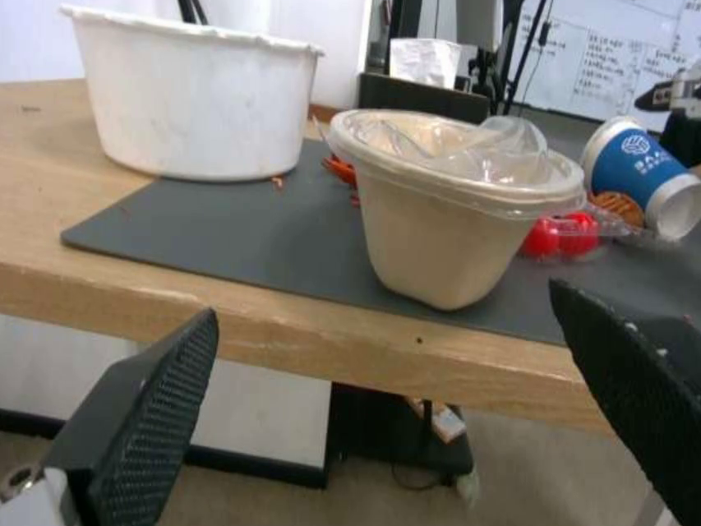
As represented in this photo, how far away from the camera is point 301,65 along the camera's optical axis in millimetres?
344

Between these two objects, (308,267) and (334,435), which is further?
(334,435)

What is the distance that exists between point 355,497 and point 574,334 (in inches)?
42.27

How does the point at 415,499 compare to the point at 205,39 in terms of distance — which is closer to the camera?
the point at 205,39

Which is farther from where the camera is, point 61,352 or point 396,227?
point 61,352

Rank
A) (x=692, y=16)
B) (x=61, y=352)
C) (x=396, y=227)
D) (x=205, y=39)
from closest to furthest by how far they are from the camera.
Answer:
(x=396, y=227) → (x=205, y=39) → (x=61, y=352) → (x=692, y=16)

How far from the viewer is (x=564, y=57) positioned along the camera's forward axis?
2.418 metres

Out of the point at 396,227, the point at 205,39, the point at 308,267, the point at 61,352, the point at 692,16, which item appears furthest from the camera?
the point at 692,16

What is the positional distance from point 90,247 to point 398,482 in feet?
3.532

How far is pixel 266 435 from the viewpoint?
3.475ft

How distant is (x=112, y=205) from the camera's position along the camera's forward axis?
0.865ft

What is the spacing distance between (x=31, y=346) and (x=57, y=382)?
95 millimetres

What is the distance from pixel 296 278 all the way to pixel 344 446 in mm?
989

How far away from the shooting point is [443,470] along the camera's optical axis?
114.0cm

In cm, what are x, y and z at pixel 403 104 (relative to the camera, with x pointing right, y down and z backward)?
(8.9, -20.1, -68.1)

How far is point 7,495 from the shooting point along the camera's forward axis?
0.062 meters

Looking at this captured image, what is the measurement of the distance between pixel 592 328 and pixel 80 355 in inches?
48.03

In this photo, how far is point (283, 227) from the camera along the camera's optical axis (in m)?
0.282

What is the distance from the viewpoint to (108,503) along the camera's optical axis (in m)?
0.067

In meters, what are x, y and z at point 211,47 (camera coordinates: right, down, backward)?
(-0.100, -0.116, -0.287)

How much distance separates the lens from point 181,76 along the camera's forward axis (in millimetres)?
292

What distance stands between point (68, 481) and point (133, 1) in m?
0.874

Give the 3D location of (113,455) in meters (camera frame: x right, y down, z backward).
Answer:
(-0.041, 0.025, -0.068)
